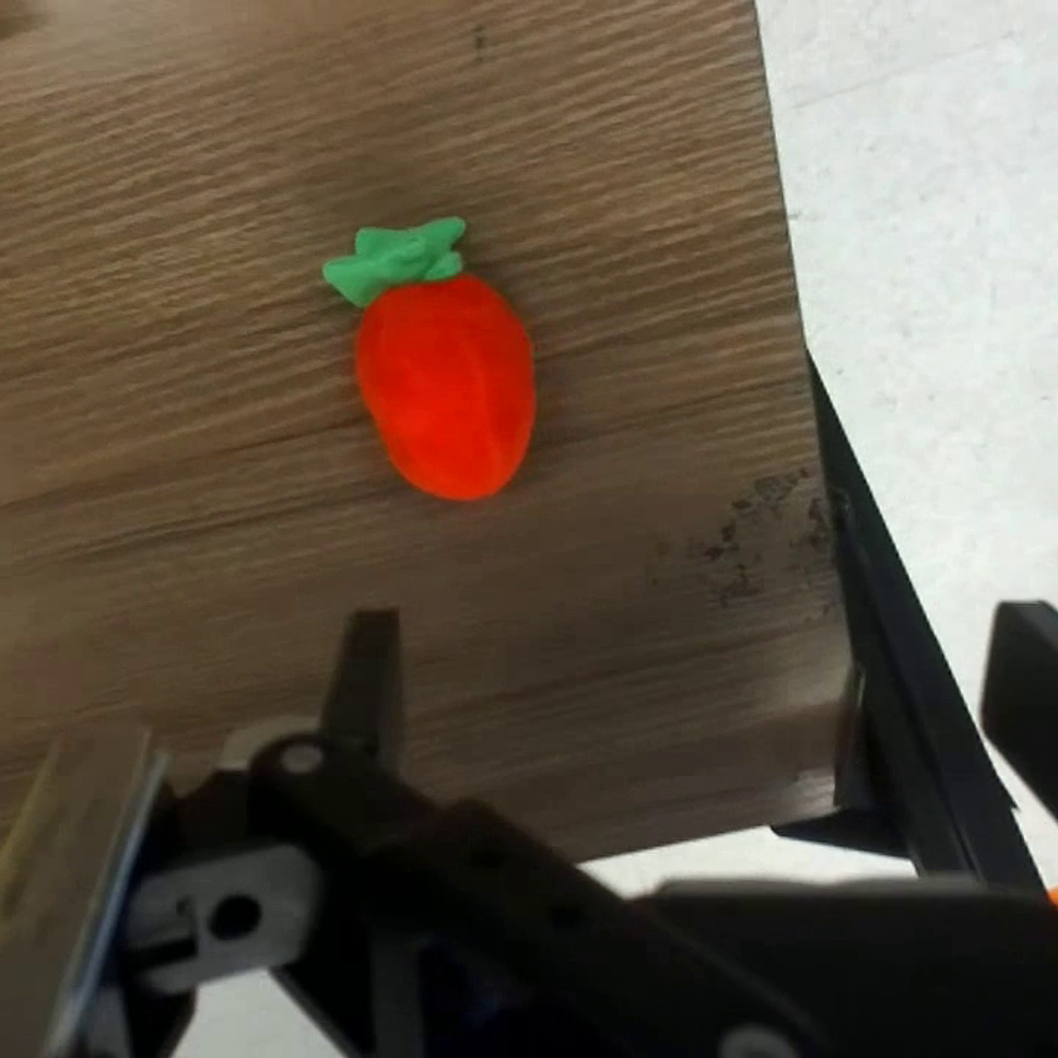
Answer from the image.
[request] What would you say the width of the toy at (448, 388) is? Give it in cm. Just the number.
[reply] 5
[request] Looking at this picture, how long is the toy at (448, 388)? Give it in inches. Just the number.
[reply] 3
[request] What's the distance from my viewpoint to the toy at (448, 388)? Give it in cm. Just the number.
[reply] 27
